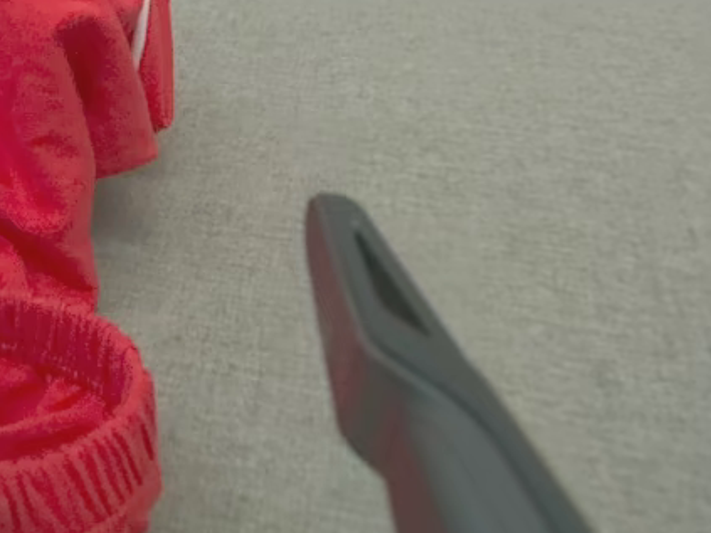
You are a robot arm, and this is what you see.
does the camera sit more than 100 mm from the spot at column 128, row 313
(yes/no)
yes

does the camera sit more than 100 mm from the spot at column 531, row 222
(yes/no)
yes

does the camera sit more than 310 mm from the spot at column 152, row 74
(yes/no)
no

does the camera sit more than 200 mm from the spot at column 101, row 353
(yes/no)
no

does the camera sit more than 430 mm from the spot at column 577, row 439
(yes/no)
no

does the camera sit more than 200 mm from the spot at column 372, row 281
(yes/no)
no

